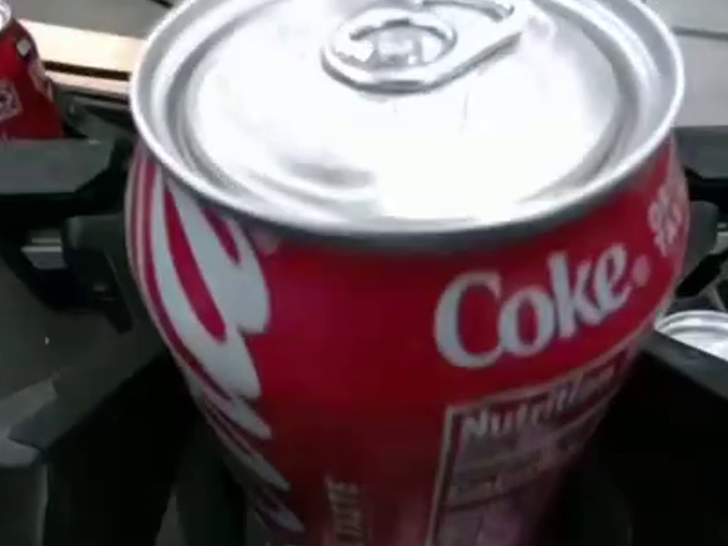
the red Coke soda can located at 407,195 distance from lens	5 centimeters
